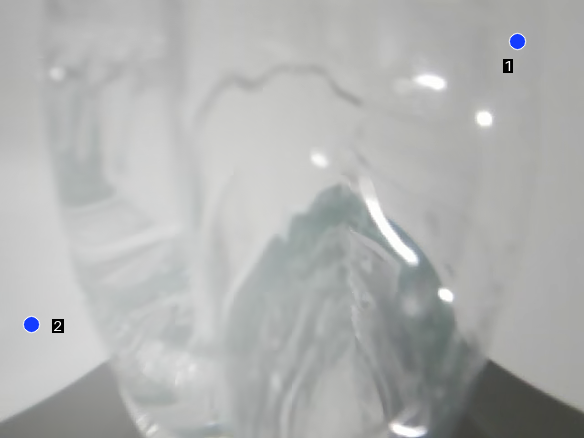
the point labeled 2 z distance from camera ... 221 millimetres
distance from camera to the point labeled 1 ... 372 millimetres
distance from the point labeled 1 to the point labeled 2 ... 397 millimetres
